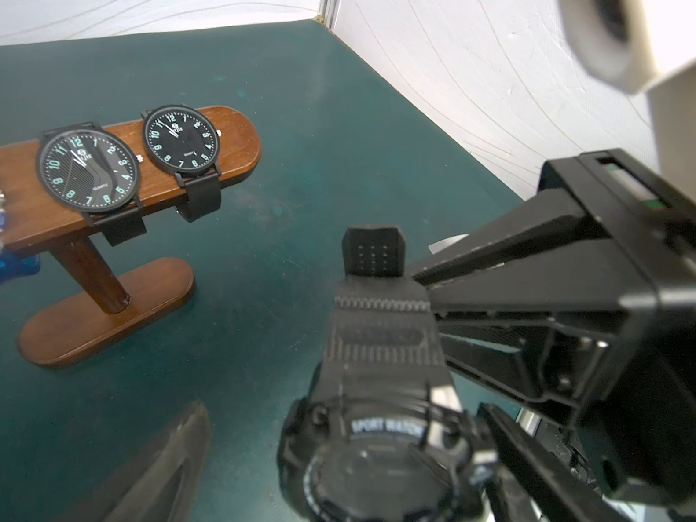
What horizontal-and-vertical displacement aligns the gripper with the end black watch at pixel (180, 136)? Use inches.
3.6 inches to the left and 2.7 inches up
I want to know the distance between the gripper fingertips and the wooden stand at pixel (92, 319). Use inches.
9.6 inches
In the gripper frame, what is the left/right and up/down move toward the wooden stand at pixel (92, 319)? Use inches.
7.8 inches to the left and 2.5 inches down
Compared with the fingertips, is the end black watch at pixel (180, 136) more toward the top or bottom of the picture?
top
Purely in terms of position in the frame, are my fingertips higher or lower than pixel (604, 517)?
higher
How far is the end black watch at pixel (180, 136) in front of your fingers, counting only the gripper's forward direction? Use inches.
4.6 inches
